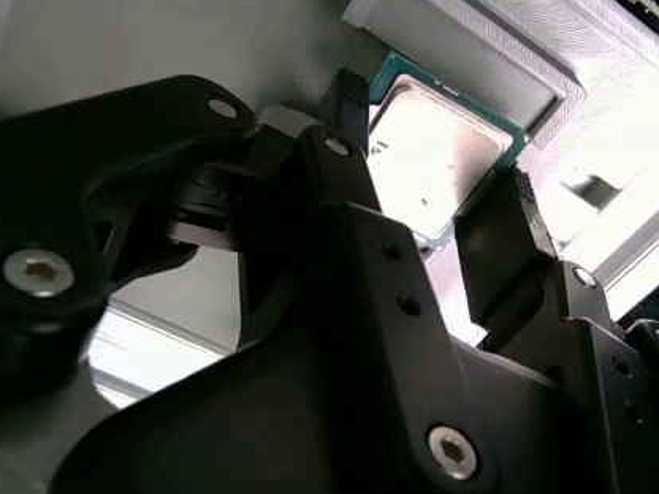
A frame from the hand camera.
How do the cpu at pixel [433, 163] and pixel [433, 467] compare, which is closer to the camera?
It's pixel [433, 467].

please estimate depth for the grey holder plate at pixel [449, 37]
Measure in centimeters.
The camera is 14.3 cm from the grey holder plate at pixel [449, 37].

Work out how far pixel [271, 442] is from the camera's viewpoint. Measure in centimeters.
The camera is 6.7 cm from pixel [271, 442].

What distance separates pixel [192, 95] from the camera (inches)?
Depth: 4.4 in.

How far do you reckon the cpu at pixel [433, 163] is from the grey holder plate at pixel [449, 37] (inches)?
1.1 in or so.

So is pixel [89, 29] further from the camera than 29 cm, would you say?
No

